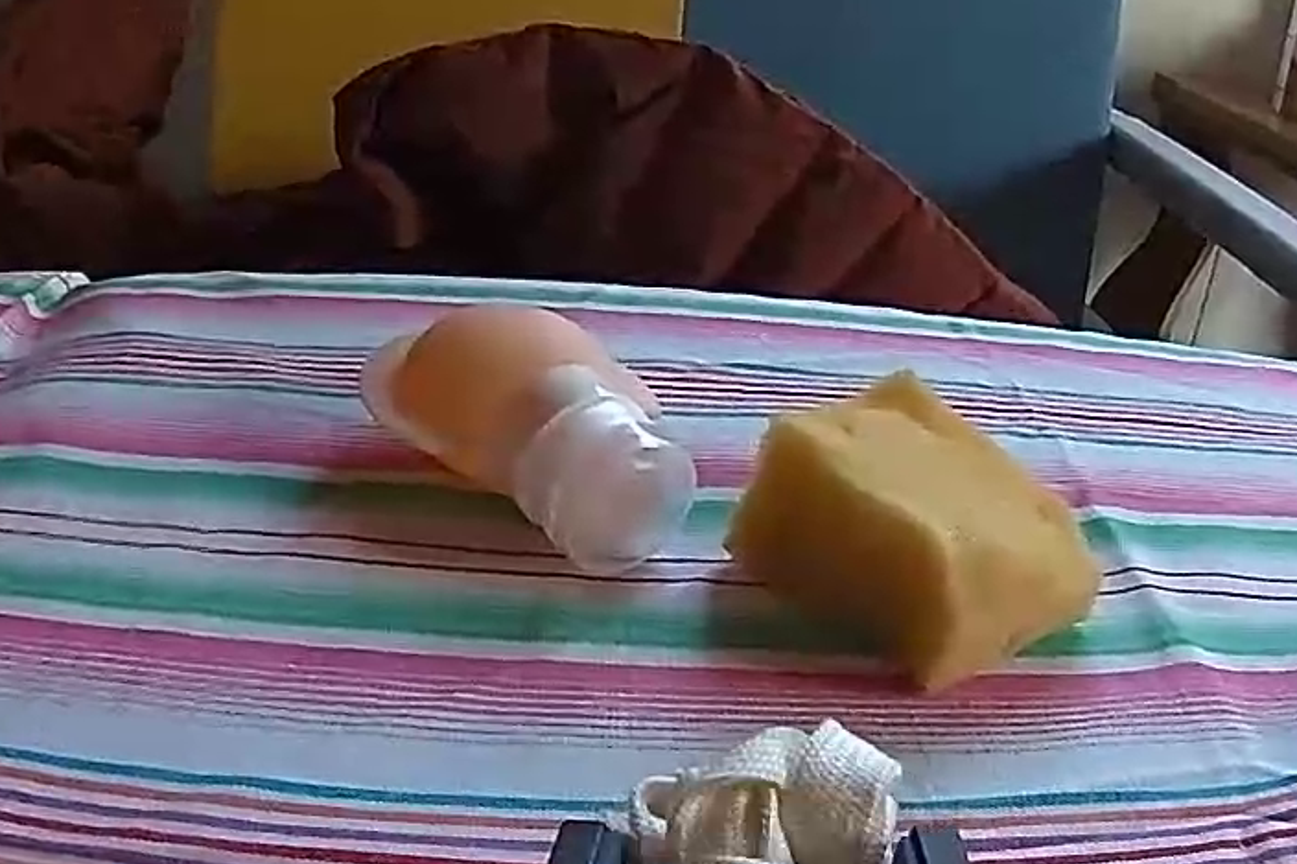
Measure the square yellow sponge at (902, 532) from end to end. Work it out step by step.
Real span ≈ 7.3 cm
Edge pixels: (773, 424), (1032, 640)
Apparent span = √((1032 - 773)² + (640 - 424)²) = 337 px
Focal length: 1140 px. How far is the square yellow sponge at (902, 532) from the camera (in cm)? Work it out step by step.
Depth = focal length · real span / apparent span = 1140 · 7.3 / 337 = 24.7 cm
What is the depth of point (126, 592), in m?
0.218
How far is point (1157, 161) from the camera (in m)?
0.840
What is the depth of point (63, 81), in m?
0.625
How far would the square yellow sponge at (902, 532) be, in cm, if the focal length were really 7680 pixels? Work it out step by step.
Depth = focal length · real span / apparent span = 7680 · 7.3 / 337 = 166.4 cm
